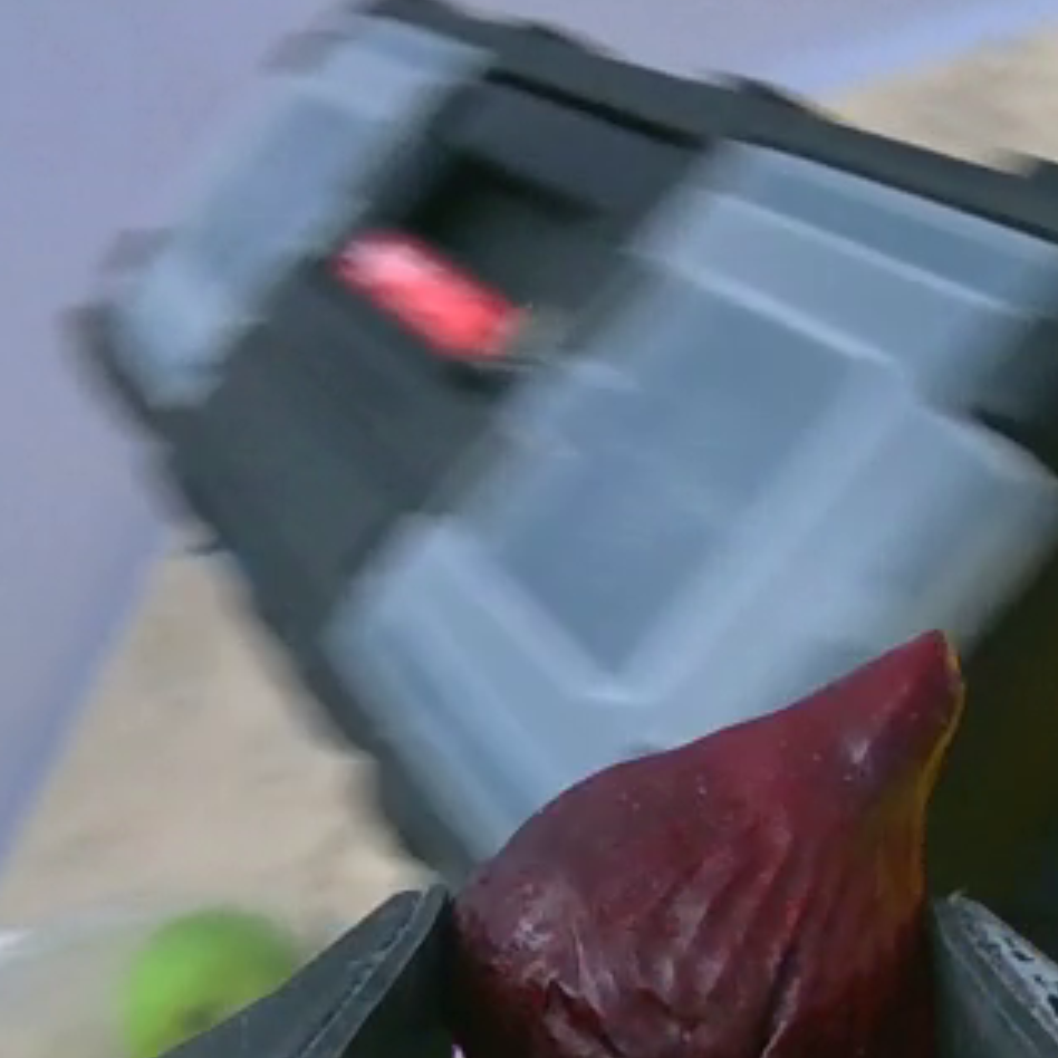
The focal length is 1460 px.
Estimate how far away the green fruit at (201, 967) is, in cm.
52.5
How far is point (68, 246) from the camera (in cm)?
85.4
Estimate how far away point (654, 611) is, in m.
0.255
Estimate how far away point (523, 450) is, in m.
0.306
